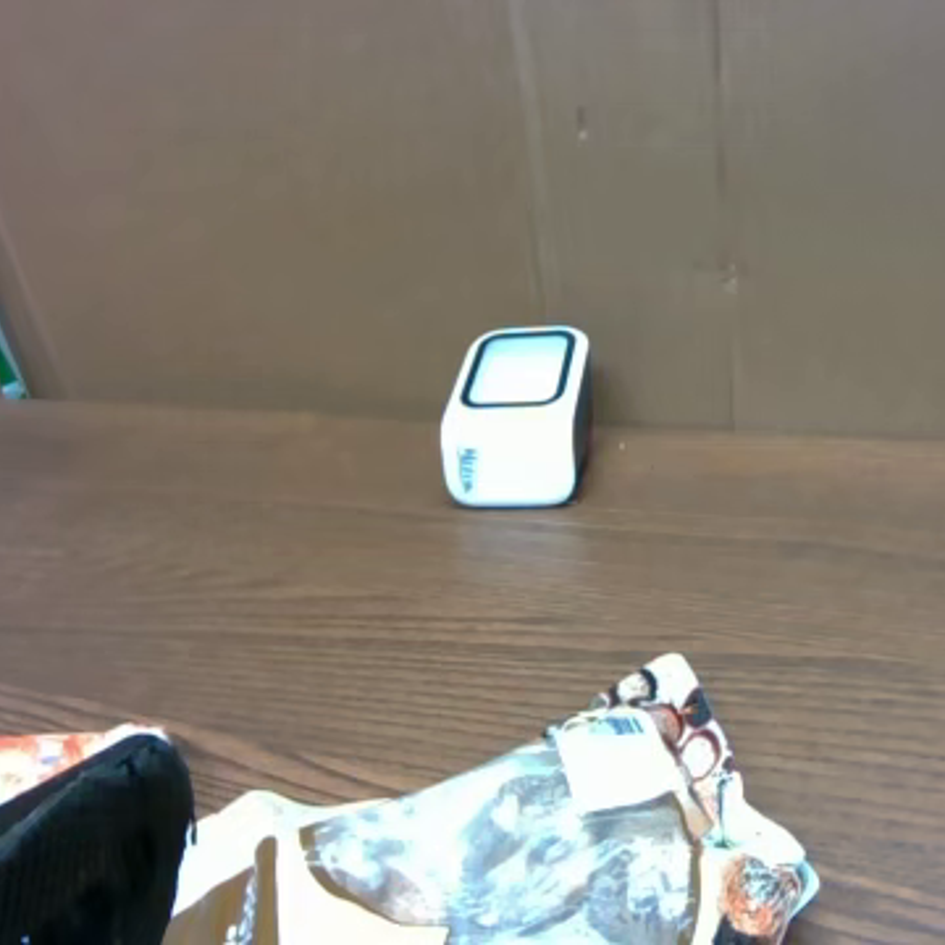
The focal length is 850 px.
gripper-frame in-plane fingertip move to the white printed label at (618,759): 5 mm to the right / 153 mm down.
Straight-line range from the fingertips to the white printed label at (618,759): 226 mm.
